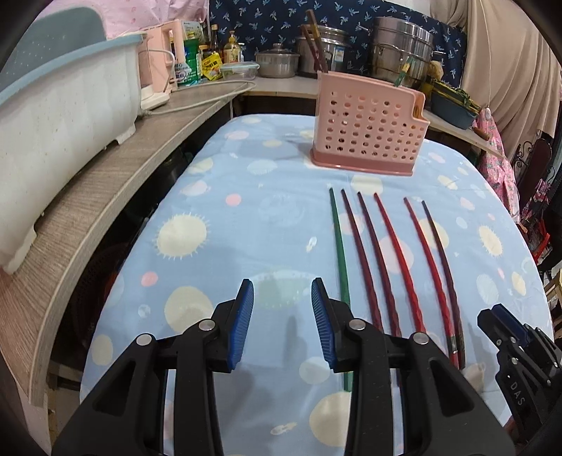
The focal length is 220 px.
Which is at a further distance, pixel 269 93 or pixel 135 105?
pixel 269 93

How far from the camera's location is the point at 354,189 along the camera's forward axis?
0.29m

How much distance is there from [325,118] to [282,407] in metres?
0.33

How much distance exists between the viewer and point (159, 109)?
38.0 centimetres

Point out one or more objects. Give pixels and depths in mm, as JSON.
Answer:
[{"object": "pink holder", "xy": [369, 130], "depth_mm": 274}]

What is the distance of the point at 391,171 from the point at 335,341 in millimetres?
331

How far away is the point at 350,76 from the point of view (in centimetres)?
22.3

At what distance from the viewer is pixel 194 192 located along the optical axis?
27.8 centimetres

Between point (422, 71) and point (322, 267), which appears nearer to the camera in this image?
point (322, 267)

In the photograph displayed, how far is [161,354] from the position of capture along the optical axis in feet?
0.20

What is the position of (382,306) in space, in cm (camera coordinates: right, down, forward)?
(9.4, 7.4, 17.6)

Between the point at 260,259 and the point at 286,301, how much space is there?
0.05 meters

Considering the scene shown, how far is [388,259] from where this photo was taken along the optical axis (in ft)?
0.69

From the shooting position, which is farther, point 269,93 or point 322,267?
point 269,93

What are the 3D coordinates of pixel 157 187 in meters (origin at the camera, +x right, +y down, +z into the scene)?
(-0.308, -0.100, 0.466)

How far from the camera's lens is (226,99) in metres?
0.41

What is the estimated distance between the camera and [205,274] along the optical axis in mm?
197

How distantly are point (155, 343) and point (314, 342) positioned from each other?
0.429 ft
